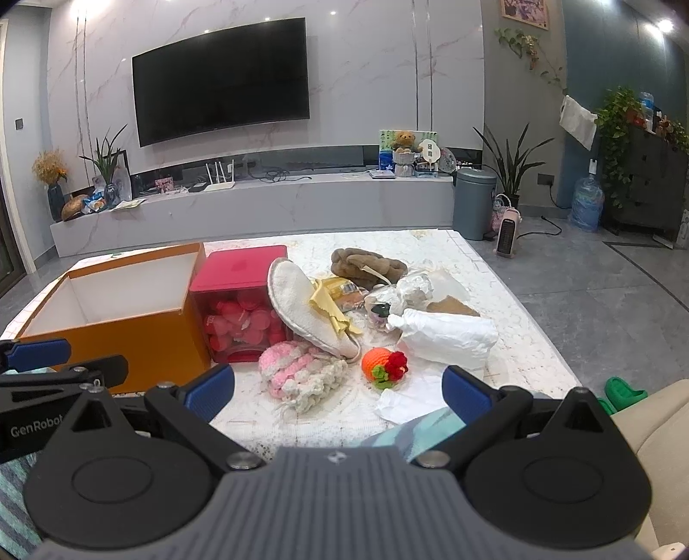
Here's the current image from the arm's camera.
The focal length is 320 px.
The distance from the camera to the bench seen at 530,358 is 0.387 meters.
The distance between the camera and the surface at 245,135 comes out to 1.816 meters.
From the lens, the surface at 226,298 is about 0.376 meters away.
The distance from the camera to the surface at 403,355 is 0.367 meters.
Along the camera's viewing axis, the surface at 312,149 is 1.925 meters out.
